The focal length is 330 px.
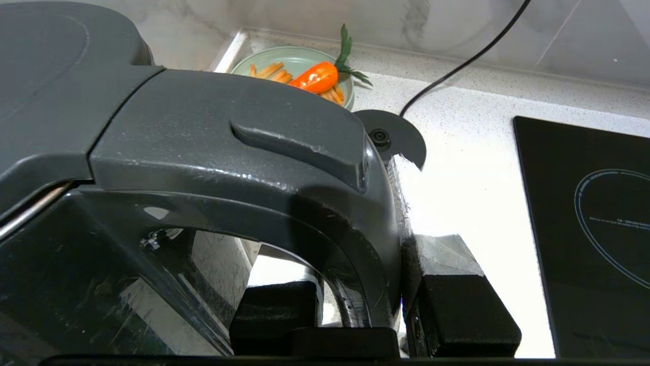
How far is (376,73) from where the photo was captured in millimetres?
573

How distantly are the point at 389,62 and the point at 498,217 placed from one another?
0.998ft

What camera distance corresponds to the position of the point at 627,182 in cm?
47.2

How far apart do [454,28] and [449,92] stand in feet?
0.338

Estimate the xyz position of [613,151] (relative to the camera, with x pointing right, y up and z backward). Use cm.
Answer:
(44.3, 5.7, -50.4)

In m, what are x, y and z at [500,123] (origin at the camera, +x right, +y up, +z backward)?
(0.282, 0.104, -0.530)

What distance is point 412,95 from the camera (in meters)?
0.554

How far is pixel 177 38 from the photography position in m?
0.405

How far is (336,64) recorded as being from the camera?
0.548 meters

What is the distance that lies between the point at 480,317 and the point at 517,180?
469 millimetres

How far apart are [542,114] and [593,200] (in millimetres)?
169

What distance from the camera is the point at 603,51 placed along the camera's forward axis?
1.625ft

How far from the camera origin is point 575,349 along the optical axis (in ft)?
1.124

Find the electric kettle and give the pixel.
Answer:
(213, 131)

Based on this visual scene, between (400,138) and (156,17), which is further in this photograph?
(400,138)

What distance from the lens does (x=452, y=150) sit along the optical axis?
0.494 m

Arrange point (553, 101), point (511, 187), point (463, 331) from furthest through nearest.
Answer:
point (553, 101), point (511, 187), point (463, 331)

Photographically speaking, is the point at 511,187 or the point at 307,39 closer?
the point at 511,187
